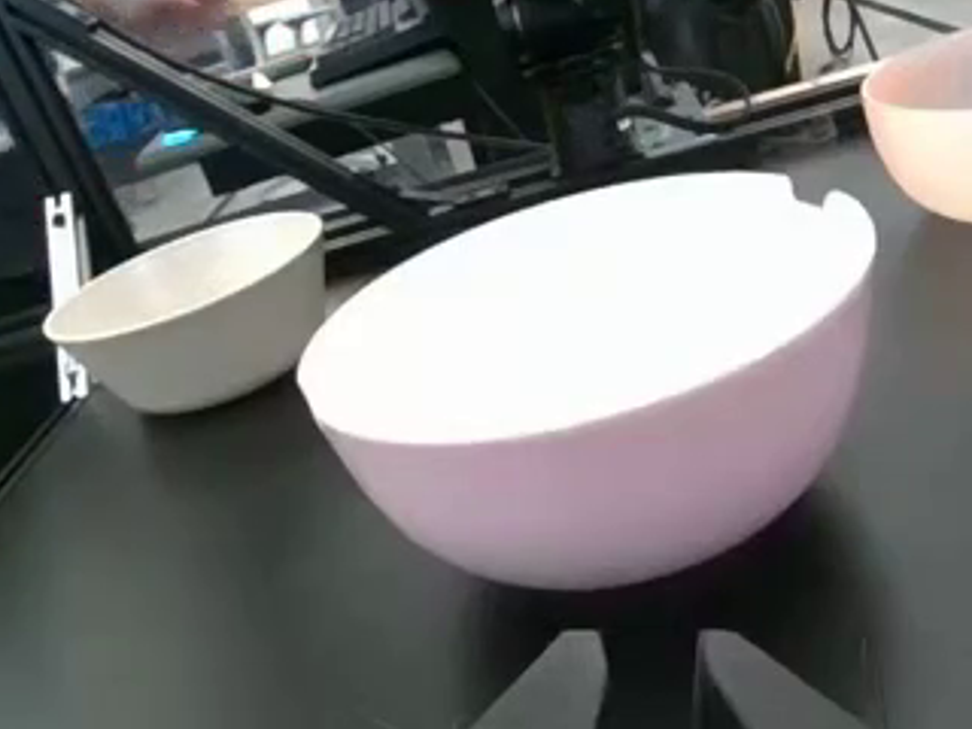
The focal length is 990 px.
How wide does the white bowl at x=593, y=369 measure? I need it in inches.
6.7 inches
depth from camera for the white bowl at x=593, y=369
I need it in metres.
0.416 metres
